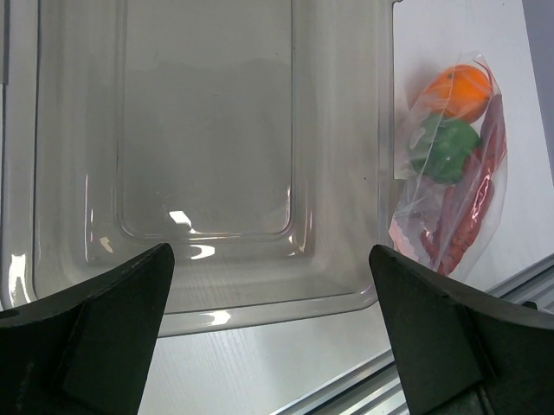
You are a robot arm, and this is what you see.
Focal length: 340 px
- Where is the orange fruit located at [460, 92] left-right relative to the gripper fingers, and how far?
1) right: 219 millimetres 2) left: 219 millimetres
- 1
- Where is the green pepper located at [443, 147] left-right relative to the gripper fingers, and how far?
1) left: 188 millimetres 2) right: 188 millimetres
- 2
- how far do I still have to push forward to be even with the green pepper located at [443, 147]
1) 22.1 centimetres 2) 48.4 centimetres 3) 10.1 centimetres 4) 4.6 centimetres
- 1
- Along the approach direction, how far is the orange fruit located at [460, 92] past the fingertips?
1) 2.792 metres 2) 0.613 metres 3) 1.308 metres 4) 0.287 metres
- 4
